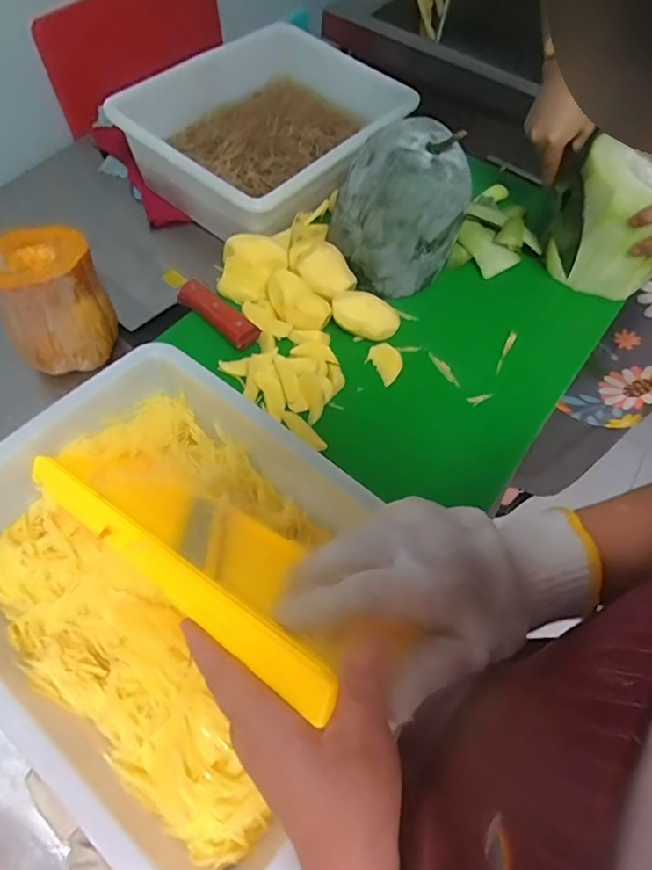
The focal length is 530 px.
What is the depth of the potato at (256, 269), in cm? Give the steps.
Edge pixels: (222, 268), (287, 268)
Real size parallel to the image plane: about 8.0 cm
Size in pixels = 287 - 222 = 65 px
Depth = focal length * real size / size in pixels = 530 * 8.0 / 65 = 65.2 cm
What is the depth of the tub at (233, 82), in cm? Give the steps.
Edge pixels: (157, 195), (370, 67)
Real size parallel to the image plane: about 35.5 cm
Size in pixels = sqrt((370 - 157)^2 + (195 - 67)^2) = 249 px
Depth = focal length * real size / size in pixels = 530 * 35.5 / 249 = 75.6 cm
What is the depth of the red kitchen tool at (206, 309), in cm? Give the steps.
Edge pixels: (166, 273), (254, 343)
Real size parallel to the image plane: about 13.4 cm
Size in pixels = sqrt((254 - 166)^2 + (343 - 273)^2) = 112 px
Depth = focal length * real size / size in pixels = 530 * 13.4 / 112 = 63.4 cm
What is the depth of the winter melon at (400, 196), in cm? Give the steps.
Edge pixels: (438, 121), (364, 290)
Real size parallel to the image plane: about 22.3 cm
Size in pixels = sqrt((438 - 364)^2 + (290 - 121)^2) = 184 px
Depth = focal length * real size / size in pixels = 530 * 22.3 / 184 = 64.2 cm
